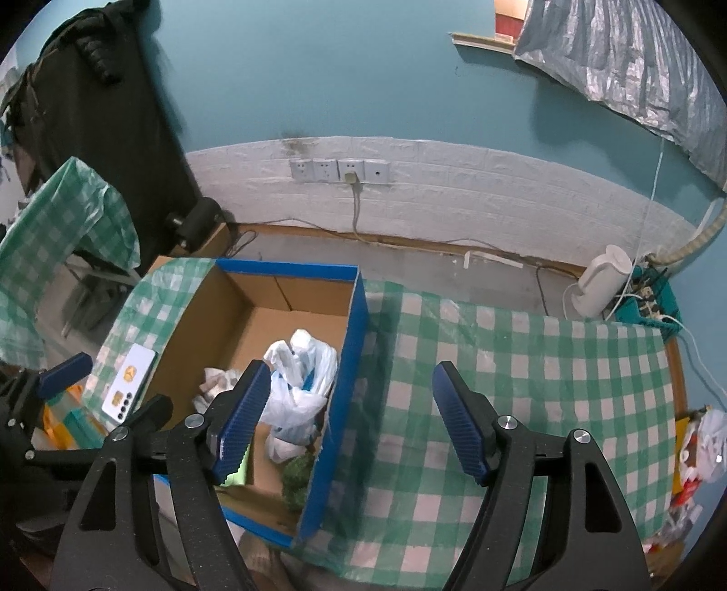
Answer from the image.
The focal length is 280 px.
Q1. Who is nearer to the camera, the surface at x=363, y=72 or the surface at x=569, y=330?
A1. The surface at x=569, y=330

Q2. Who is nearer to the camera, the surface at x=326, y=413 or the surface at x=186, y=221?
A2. The surface at x=326, y=413

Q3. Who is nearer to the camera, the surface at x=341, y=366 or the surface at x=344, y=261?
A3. The surface at x=341, y=366

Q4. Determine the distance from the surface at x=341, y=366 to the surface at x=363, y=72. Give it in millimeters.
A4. 715 millimetres

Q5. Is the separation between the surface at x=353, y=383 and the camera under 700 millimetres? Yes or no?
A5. Yes

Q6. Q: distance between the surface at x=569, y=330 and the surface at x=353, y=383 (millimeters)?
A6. 352 millimetres

